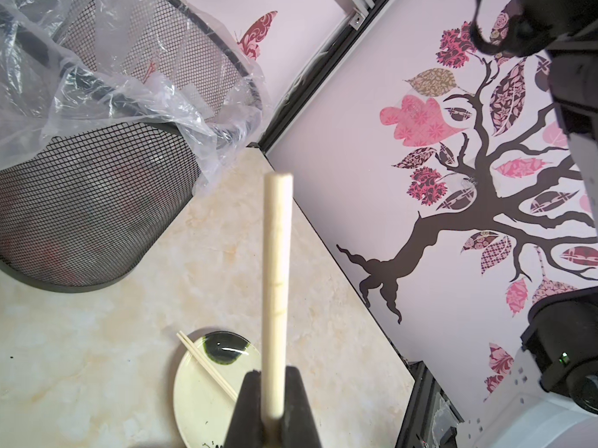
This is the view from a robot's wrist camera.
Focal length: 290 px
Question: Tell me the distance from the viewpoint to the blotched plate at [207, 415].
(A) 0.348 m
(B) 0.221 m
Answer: (A)

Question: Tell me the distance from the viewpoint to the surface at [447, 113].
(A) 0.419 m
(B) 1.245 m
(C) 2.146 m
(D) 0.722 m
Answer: (D)

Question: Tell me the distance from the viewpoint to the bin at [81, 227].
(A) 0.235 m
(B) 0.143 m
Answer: (A)

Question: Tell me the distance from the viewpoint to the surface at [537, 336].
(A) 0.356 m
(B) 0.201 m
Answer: (A)

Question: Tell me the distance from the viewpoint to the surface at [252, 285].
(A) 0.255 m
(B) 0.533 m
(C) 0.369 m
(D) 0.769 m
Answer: (B)

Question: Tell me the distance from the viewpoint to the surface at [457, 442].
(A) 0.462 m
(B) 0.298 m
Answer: (A)

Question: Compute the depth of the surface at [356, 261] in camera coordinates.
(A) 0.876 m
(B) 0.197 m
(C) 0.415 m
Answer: (A)

